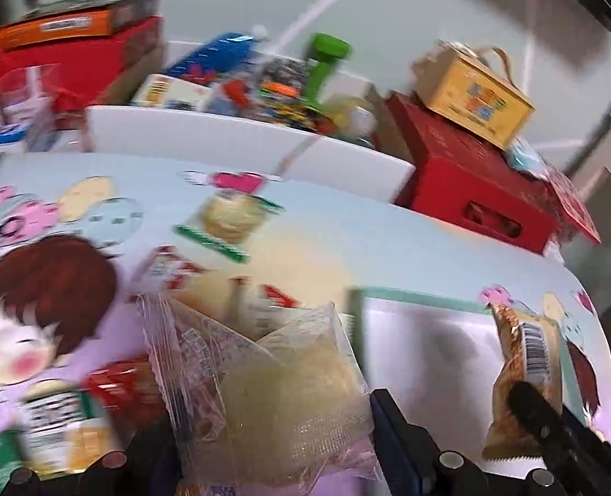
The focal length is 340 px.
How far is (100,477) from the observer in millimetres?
53

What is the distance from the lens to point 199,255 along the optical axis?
27.3 centimetres

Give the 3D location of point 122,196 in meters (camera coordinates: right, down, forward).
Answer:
(-0.174, -0.057, 0.289)

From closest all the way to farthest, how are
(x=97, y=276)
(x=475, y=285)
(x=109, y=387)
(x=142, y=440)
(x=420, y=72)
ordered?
(x=142, y=440)
(x=109, y=387)
(x=97, y=276)
(x=475, y=285)
(x=420, y=72)

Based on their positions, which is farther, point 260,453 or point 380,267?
point 380,267

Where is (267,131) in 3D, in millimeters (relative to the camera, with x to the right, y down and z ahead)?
(-42, -136, 372)

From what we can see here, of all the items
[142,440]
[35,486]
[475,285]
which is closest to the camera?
[35,486]

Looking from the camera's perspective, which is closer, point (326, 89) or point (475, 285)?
point (475, 285)

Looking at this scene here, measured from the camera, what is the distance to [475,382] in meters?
0.271

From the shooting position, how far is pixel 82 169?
300mm

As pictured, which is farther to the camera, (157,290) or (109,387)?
(157,290)

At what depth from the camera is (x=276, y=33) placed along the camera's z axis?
548mm

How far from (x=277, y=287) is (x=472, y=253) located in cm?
27.7

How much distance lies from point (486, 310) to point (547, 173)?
0.463 meters

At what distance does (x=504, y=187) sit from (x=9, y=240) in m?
0.671

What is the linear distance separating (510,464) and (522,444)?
0.146 m

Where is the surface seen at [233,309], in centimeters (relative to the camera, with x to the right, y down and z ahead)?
(-4.8, 4.1, 21.9)

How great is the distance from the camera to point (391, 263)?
13.32 inches

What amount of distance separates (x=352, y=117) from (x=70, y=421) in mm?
471

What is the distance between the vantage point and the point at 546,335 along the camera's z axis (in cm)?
15.3

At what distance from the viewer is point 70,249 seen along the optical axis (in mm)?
236

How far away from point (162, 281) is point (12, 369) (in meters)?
0.135

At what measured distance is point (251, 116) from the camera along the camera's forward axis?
18.88 inches
